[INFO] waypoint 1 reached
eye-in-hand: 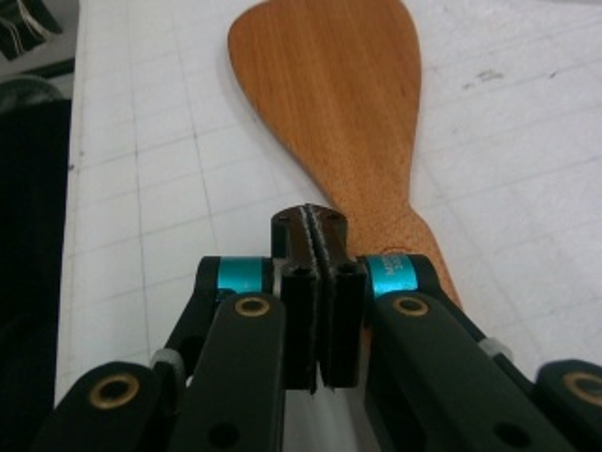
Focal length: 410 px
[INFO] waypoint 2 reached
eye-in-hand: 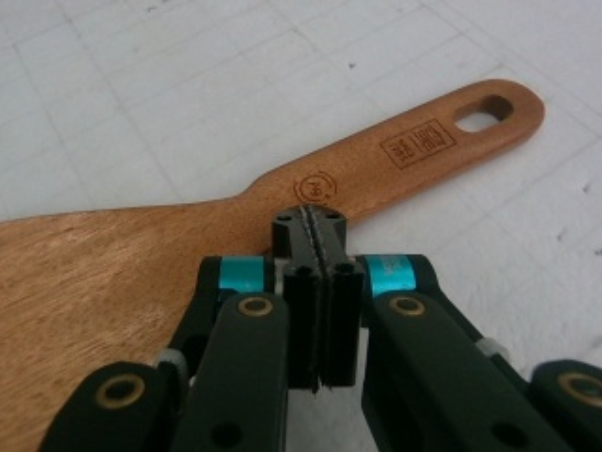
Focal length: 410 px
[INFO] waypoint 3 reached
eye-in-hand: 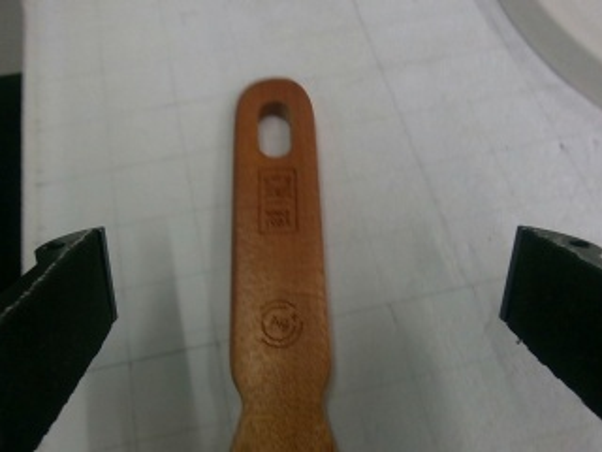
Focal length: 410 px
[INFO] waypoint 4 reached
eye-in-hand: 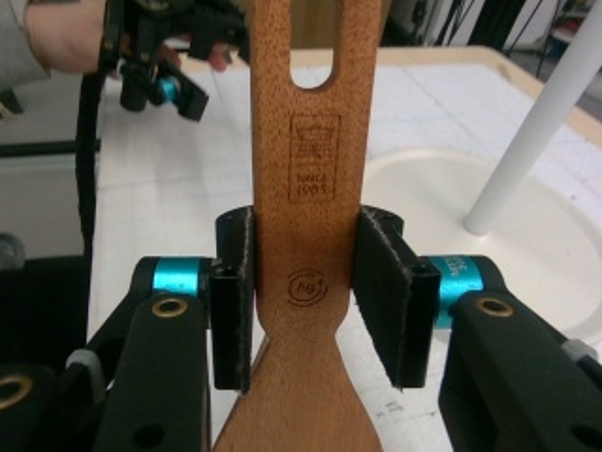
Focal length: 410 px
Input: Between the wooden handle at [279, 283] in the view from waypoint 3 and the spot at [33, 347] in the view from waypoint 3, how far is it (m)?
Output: 0.060m
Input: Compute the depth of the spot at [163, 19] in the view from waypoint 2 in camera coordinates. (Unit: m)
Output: 0.156m
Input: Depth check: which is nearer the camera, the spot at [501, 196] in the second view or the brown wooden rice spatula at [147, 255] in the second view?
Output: the brown wooden rice spatula at [147, 255] in the second view
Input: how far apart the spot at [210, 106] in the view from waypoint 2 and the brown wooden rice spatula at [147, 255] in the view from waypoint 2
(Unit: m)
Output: 0.063m
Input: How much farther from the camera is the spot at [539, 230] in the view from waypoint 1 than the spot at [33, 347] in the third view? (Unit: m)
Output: 0.059m
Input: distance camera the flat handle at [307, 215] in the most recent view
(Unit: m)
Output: 0.093m
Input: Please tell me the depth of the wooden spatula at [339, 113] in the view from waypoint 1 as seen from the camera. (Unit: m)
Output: 0.146m
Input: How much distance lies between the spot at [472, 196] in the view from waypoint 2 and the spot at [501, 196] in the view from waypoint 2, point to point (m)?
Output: 0.008m
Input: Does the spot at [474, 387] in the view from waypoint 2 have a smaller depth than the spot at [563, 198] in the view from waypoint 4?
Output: yes
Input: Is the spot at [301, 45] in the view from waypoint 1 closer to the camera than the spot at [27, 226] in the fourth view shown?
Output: yes
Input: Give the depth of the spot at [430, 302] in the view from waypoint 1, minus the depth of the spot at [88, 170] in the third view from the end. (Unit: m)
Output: -0.056m
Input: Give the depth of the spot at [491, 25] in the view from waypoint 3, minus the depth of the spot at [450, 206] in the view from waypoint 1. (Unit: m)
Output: 0.030m
